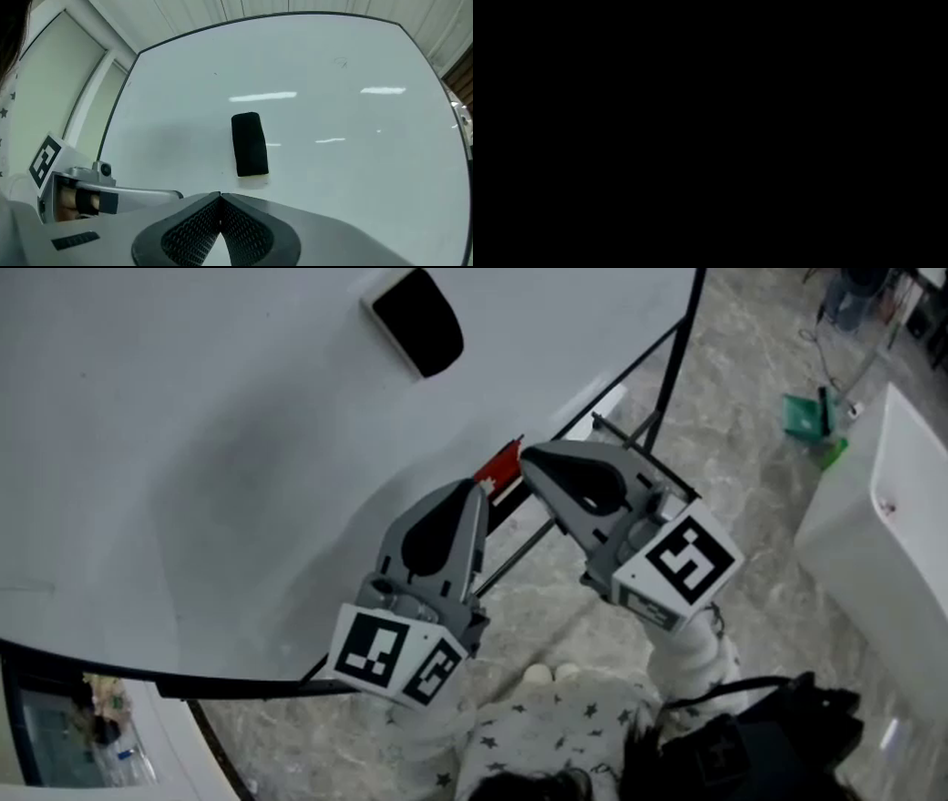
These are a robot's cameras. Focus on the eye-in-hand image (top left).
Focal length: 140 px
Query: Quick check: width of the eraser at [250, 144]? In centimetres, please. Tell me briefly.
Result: About 5.9 centimeters across.
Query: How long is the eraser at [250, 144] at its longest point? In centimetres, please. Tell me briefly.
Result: I'd put the eraser at [250, 144] at 11.7 centimeters.
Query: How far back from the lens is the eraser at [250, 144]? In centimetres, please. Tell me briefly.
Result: The eraser at [250, 144] sits about 24.3 centimeters away.
